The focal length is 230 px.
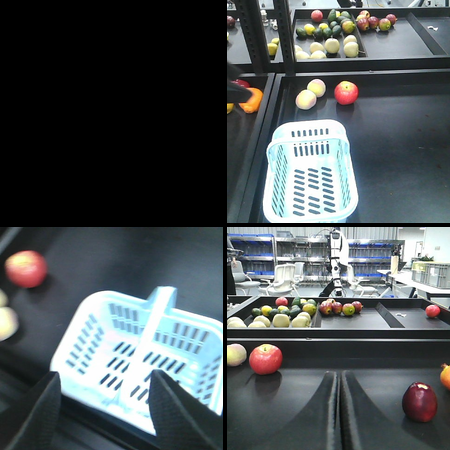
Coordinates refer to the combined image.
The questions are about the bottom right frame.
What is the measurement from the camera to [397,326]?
1144 millimetres

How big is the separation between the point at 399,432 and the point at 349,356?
792 mm

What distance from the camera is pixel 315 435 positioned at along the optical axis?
65 millimetres

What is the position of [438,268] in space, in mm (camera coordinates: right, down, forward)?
(942, -662, 2154)

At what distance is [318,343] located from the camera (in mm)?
837

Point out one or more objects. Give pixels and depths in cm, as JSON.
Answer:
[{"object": "grey crate", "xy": [442, 273], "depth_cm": 212.4}]

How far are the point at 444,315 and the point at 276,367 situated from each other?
103.2 centimetres

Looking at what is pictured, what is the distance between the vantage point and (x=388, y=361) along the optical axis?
2.754ft

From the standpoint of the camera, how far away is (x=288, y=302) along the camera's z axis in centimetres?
157.4

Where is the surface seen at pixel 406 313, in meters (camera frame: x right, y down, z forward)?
(0.448, -0.167, 1.518)

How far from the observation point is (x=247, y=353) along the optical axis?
0.84 metres

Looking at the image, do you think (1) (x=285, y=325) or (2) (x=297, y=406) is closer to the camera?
(2) (x=297, y=406)

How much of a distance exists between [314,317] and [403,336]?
50.1 cm

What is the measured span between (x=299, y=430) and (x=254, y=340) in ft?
2.68

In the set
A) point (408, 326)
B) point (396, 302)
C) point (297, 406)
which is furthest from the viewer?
point (396, 302)

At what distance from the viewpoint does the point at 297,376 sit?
28.87 inches

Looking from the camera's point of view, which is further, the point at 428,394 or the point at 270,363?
the point at 270,363

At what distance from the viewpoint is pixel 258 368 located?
69.8 cm
